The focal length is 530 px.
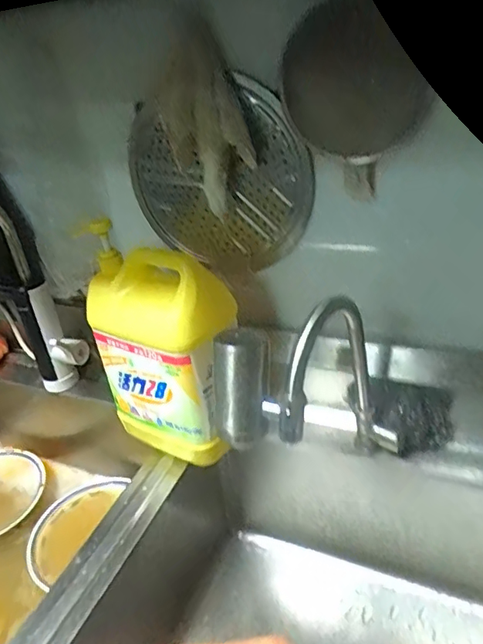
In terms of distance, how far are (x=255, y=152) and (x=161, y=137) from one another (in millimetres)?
122

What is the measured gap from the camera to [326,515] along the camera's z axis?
80.5cm

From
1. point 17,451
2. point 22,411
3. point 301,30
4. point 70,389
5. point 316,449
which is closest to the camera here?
point 301,30

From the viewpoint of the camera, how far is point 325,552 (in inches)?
33.22

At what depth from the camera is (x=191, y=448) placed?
0.713 metres

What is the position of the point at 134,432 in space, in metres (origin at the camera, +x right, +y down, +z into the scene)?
(-0.161, 0.166, 0.794)

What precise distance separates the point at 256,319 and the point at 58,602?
430 mm

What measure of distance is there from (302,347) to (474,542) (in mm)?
443

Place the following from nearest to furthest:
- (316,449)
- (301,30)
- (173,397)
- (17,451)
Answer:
(301,30) < (173,397) < (316,449) < (17,451)

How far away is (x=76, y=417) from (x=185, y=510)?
1.673ft

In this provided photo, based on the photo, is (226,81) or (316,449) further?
(316,449)

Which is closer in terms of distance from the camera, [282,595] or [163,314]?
[163,314]

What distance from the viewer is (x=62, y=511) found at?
91.8cm

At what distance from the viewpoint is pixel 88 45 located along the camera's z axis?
630 millimetres

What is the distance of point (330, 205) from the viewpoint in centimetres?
69.4

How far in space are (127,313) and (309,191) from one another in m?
0.274

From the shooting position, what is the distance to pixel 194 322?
621 millimetres

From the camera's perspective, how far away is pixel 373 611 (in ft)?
2.561

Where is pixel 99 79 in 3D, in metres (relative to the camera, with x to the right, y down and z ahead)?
(-0.186, -0.317, 0.686)

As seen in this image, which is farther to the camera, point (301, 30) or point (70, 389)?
point (70, 389)

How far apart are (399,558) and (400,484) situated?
0.147m

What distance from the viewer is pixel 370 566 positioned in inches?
32.19

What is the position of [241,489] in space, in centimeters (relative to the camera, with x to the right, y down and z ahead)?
(0.1, 26.9, 85.1)
